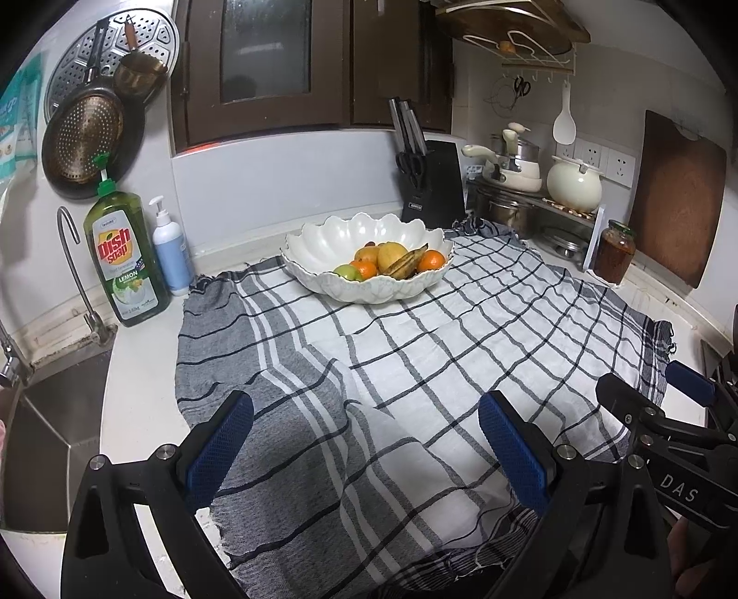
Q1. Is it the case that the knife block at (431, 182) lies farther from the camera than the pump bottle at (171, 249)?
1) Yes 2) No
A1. 1

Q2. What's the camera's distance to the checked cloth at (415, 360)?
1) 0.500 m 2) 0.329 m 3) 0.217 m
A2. 2

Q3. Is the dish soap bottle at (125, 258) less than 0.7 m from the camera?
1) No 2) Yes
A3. 2

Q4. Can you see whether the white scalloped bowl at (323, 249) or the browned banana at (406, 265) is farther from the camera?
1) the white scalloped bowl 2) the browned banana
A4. 1

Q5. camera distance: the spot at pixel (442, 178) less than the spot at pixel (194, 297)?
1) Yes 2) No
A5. 2

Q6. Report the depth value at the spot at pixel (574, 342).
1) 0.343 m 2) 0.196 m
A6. 1

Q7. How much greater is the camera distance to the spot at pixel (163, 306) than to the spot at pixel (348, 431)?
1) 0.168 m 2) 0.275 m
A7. 1

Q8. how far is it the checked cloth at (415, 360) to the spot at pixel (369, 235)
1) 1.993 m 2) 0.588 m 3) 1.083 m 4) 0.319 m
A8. 4

